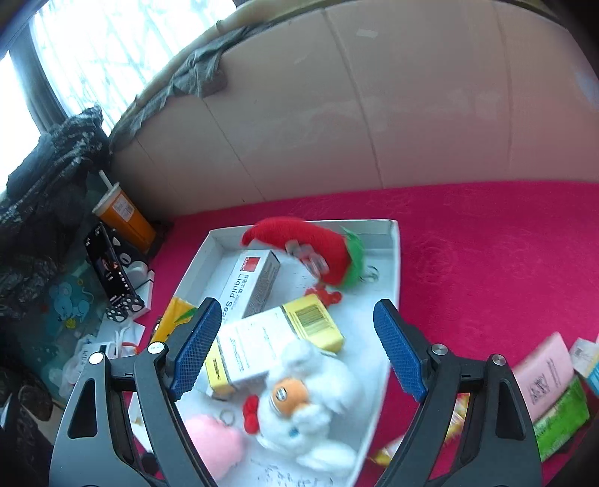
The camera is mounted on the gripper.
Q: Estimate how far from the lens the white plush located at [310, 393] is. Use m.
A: about 0.125 m
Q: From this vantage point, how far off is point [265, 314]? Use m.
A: about 0.194 m
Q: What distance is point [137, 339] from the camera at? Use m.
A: about 0.295 m
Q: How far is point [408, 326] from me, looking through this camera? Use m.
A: about 0.085 m
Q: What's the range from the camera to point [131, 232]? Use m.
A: about 0.391 m
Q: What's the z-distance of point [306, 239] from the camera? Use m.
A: about 0.211 m
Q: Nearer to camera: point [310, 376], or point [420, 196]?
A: point [310, 376]
